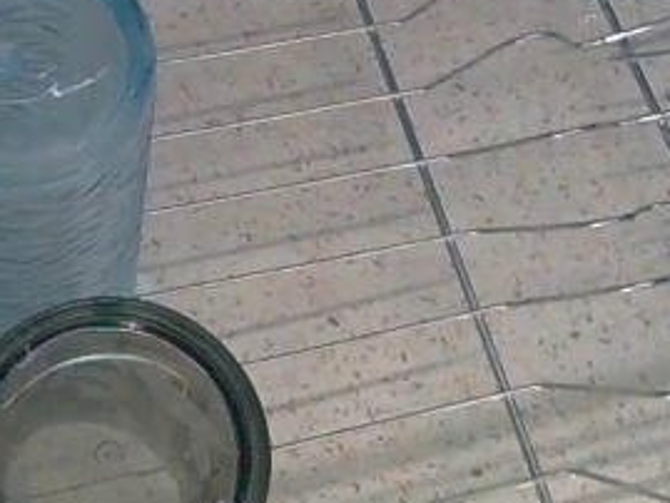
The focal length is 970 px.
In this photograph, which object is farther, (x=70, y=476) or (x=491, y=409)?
(x=491, y=409)

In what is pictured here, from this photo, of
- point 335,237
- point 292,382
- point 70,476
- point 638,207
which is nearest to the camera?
point 70,476

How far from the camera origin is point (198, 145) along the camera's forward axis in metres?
0.383

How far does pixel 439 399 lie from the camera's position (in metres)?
0.375

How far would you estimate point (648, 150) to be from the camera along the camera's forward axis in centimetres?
44.4

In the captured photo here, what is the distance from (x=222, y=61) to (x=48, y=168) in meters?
0.217

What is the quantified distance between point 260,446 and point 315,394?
17.8cm

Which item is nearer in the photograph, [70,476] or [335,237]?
[70,476]

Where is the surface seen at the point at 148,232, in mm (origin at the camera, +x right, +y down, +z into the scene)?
(-71, -7, 364)

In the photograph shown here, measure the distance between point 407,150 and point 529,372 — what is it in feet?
0.326

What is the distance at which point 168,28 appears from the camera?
398 mm

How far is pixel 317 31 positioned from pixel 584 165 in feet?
0.412

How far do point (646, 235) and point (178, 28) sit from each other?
21.2 centimetres

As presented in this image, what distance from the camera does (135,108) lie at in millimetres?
202

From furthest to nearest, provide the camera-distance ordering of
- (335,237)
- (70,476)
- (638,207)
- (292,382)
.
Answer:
(638,207)
(335,237)
(292,382)
(70,476)

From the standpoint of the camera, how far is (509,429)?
380 mm

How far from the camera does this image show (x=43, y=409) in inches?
6.81

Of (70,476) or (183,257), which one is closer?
(70,476)

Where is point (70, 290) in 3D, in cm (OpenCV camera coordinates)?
(-6.9, 1.0, 24.8)

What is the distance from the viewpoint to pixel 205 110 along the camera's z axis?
39.0cm

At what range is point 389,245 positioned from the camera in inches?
15.43

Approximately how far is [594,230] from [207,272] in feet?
0.534

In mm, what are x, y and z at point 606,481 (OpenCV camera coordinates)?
(91, 79, 361)
